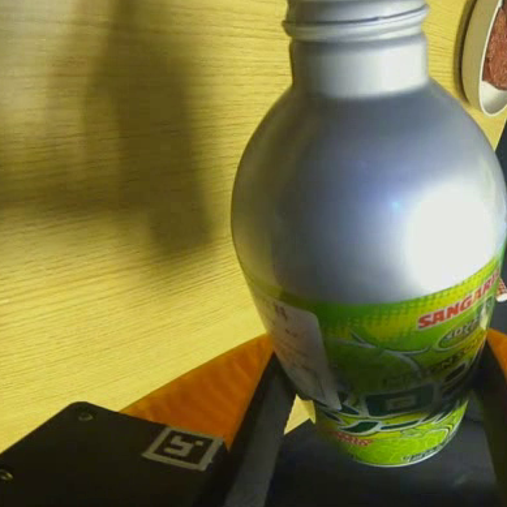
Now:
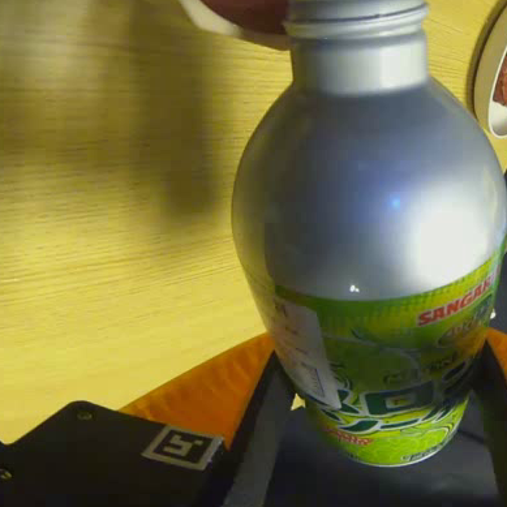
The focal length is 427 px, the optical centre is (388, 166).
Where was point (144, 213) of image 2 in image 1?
[137, 214]
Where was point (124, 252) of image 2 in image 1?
[120, 259]
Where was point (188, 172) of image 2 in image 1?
[182, 167]
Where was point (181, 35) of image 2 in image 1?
[170, 11]
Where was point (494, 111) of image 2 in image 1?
[483, 90]
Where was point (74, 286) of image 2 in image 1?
[70, 302]
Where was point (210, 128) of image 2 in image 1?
[203, 114]
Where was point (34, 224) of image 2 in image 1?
[19, 234]
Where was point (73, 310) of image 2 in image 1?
[71, 330]
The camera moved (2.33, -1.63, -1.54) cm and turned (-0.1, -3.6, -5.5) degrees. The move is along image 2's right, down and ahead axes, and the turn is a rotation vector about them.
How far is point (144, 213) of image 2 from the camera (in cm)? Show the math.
In image 1: (137, 214)
Lens distortion: too large to triangulate
Estimated depth ≈ 23.6 cm
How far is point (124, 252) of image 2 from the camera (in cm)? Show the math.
In image 1: (120, 259)
Lens distortion: too large to triangulate
Estimated depth ≈ 23.6 cm
